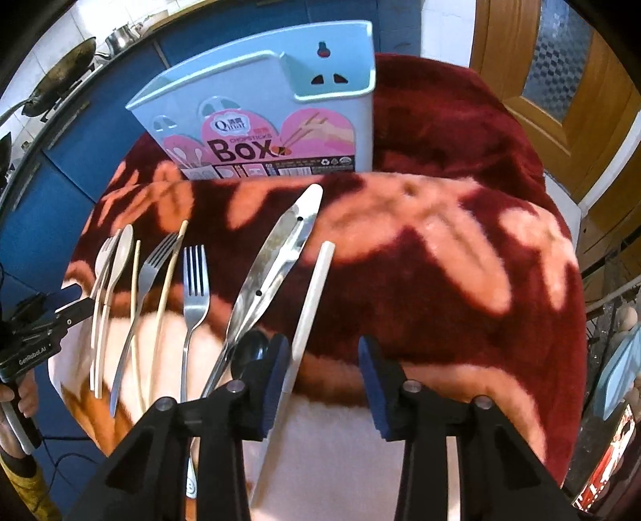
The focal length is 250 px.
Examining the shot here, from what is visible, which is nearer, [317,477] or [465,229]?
[317,477]

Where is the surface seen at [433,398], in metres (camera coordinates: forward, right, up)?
(0.070, 0.038, -0.041)

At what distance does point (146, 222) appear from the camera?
19.1 centimetres

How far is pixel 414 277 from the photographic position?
13.5 centimetres

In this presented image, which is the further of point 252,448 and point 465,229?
point 465,229

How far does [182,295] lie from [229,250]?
4.8 cm

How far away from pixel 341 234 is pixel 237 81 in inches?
4.60

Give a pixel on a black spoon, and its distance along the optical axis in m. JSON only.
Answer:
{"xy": [250, 353], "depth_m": 0.122}

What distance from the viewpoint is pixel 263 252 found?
14.7 cm

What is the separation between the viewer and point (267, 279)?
0.143 m

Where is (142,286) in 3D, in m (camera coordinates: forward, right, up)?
(0.152, -0.137, -0.007)

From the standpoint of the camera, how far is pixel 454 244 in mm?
137

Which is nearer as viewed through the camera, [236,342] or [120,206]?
[236,342]

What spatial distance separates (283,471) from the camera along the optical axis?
0.104 m

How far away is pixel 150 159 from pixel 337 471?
0.400m

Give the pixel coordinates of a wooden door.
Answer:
(561, 72)

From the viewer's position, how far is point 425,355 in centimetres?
11.7

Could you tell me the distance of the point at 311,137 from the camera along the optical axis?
146mm

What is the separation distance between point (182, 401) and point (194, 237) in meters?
0.120
